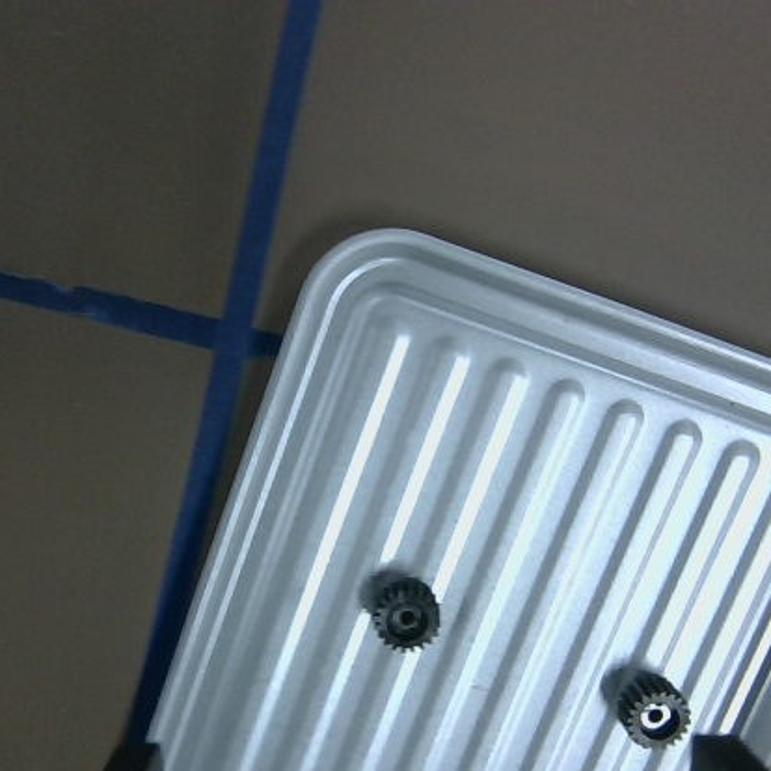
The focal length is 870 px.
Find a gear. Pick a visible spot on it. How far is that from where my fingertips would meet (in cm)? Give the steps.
Where the fingertips would meet: pixel (421, 758), depth ≈ 16.0 cm
Gear: pixel (405, 613), depth ≈ 28.4 cm
Ahead = object depth − fingertip depth = 28.4 − 16.0 = 12.4 cm
Right of the fingertips ≈ 0.4 cm
Down from the fingertips ≈ -0.3 cm
Distance = √(ahead² + right² + down²) = √(12.4² + 0.4² + (-0.3)²) = 12.4 cm
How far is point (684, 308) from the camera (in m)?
0.273
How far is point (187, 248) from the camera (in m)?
0.269
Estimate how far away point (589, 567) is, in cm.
28.6
